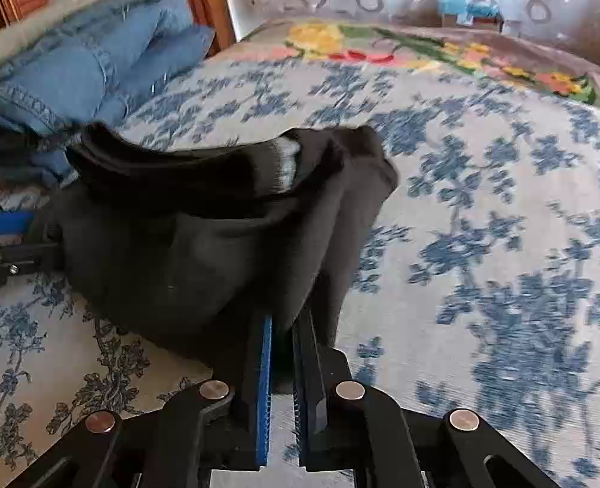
sensor-to-spot at pixel (425,208) distance = 19.3 centimetres
the spot at pixel (475,211)/the spot at pixel (505,302) farther from lens = the spot at pixel (475,211)
greater camera distance (the spot at pixel (60,411), the spot at pixel (60,225)) = the spot at pixel (60,225)
range to the spot at pixel (161,381) = 14.3 centimetres
the spot at pixel (412,437) camera distance = 7.0 centimetres
